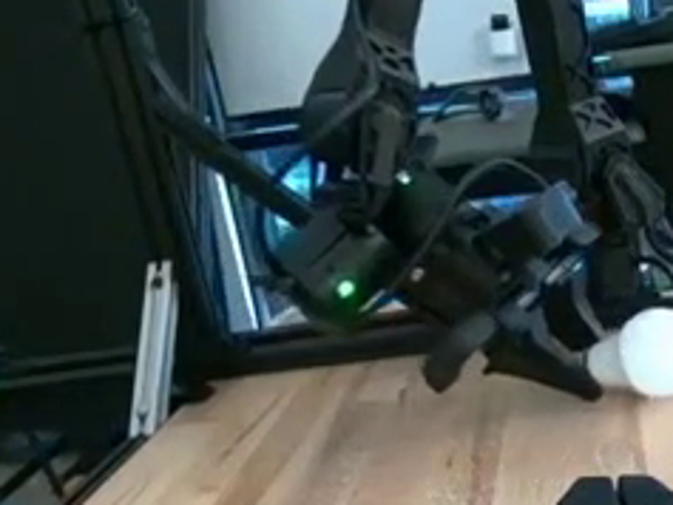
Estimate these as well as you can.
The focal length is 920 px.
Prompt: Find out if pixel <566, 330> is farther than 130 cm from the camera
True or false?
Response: false

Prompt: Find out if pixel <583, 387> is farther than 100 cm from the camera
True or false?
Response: false

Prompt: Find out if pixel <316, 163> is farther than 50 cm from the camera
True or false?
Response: true

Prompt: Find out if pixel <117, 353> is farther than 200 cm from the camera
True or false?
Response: false

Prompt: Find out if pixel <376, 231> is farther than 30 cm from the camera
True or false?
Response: true

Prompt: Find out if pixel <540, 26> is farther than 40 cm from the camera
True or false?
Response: true

